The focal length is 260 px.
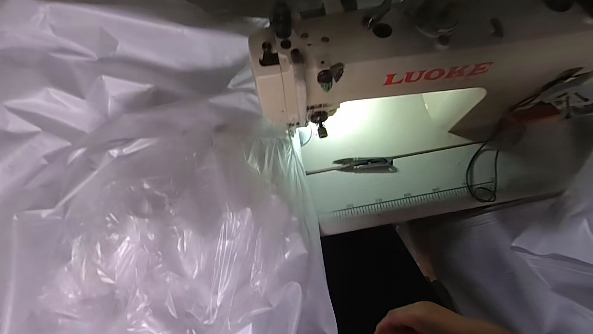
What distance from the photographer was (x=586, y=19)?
0.298 metres

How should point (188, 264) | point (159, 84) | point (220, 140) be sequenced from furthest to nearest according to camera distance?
point (159, 84), point (220, 140), point (188, 264)

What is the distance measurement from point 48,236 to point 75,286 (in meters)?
0.090

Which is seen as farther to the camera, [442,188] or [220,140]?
[442,188]

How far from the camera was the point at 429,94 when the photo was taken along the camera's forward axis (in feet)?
1.634

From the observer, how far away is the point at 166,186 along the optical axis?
358mm

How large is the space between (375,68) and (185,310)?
0.408 m

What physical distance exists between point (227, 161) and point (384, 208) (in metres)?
0.276

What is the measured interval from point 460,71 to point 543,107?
0.230 m

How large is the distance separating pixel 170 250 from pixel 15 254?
21.4 cm

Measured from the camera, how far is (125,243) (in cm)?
33.3

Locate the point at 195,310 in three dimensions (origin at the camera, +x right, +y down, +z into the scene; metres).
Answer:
(-0.146, 0.207, 0.382)

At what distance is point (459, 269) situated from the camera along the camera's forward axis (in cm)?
76.3

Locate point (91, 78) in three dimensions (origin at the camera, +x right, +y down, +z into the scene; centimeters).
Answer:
(-33.0, -14.2, 42.4)

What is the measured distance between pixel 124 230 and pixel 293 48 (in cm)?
30.1

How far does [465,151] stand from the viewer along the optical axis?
0.475 meters

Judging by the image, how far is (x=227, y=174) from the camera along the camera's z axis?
1.201 ft

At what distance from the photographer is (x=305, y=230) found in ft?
1.384

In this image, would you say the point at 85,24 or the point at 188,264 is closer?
the point at 188,264

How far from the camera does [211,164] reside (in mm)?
370

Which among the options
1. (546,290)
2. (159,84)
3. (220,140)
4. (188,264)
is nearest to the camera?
(188,264)

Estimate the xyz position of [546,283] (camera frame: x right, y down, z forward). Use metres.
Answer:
(0.535, 0.248, 0.562)

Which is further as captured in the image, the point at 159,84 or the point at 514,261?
the point at 514,261
